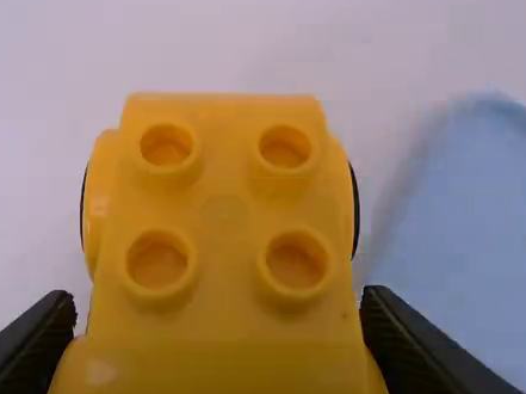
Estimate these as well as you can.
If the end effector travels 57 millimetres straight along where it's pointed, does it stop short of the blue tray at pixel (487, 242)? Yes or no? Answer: Yes.
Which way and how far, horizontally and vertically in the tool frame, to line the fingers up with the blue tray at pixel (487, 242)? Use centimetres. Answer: Move 12 centimetres to the right and 6 centimetres down.
